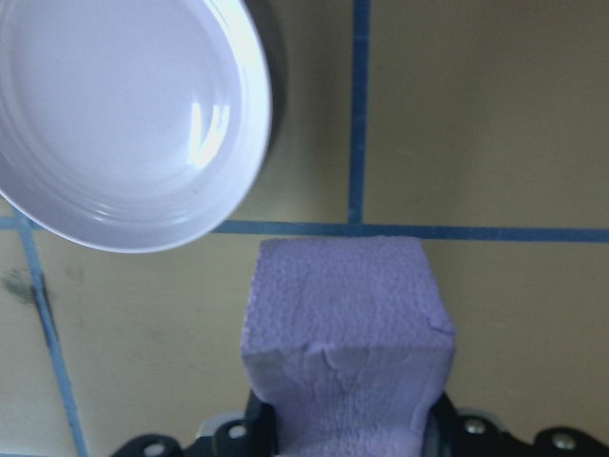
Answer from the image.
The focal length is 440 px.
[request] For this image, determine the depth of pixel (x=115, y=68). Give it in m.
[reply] The camera is 0.280 m from pixel (x=115, y=68).
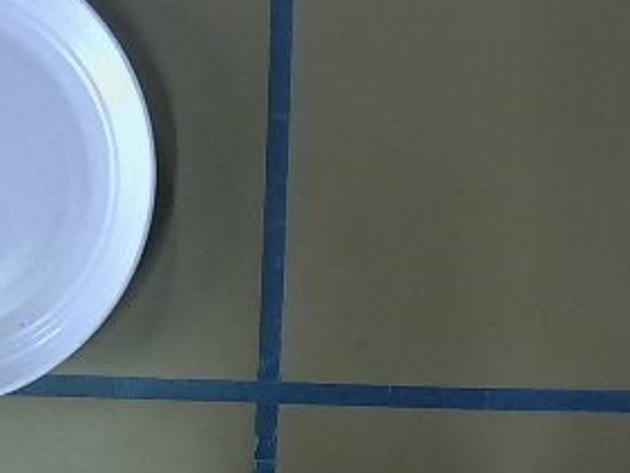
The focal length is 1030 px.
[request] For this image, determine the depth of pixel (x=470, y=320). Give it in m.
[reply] The camera is 0.465 m from pixel (x=470, y=320).
